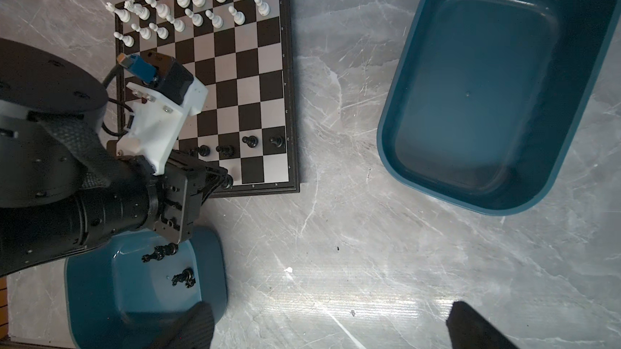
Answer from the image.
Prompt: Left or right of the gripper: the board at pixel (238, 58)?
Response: left

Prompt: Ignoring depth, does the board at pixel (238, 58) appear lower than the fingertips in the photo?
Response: no

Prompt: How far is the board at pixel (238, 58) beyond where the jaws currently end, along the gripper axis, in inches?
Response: 12.8 inches

